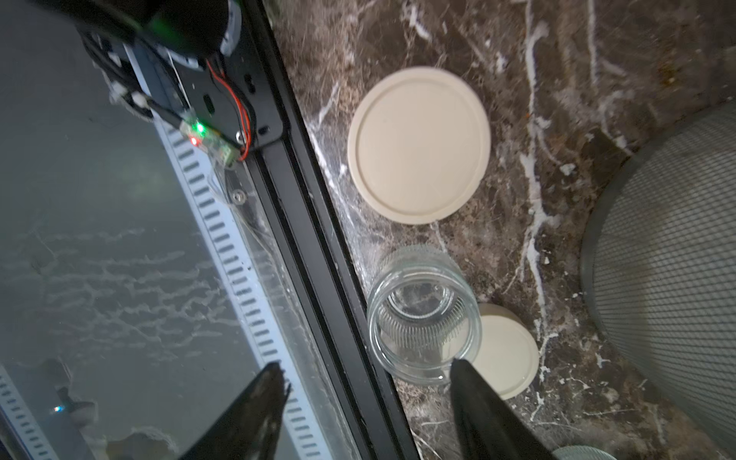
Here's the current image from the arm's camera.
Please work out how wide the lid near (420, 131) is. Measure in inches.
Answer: Approx. 3.0 inches.
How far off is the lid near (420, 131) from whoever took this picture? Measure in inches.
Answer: Approx. 5.6 inches.
